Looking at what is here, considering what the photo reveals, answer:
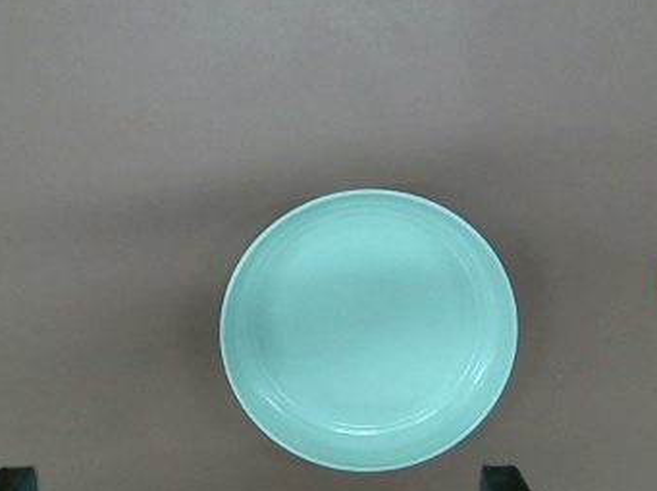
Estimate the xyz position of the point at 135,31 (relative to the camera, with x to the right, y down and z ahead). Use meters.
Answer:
(-0.126, -0.140, 0.477)

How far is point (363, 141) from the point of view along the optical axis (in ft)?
1.633

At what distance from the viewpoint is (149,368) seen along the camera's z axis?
0.530 m

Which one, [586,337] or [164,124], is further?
[586,337]

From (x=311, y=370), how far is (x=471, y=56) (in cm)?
23.9

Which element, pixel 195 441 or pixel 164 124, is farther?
pixel 195 441

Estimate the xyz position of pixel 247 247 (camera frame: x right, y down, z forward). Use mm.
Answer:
(-56, 1, 512)

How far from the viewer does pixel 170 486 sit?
21.70 inches

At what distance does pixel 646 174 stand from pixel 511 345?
148 mm

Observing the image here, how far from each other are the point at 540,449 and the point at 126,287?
12.50 inches

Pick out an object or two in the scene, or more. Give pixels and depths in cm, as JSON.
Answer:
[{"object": "empty green plate", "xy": [370, 326], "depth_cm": 52.1}]

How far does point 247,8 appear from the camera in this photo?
0.476 metres

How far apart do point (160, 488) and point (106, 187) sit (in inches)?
8.80

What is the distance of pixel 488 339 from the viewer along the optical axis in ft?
1.686

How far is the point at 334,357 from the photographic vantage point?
52.5cm

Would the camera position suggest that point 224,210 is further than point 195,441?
No

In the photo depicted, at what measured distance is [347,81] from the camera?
1.602ft

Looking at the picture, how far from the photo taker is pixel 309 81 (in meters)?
0.488
